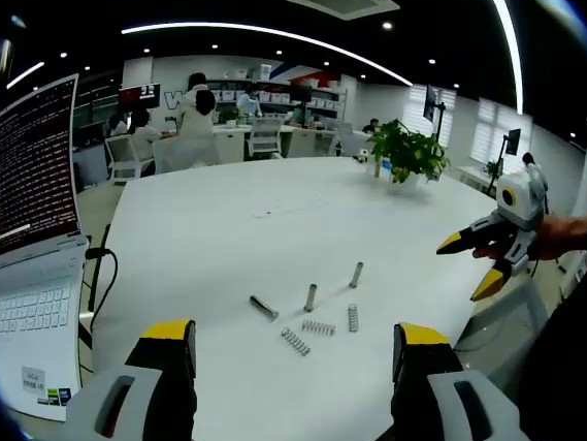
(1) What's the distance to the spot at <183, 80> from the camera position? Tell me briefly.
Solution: 4.3 m, roughly.
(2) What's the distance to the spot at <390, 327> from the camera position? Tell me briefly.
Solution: 0.3 m, roughly.
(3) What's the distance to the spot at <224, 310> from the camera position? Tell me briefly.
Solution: 0.3 m, roughly.
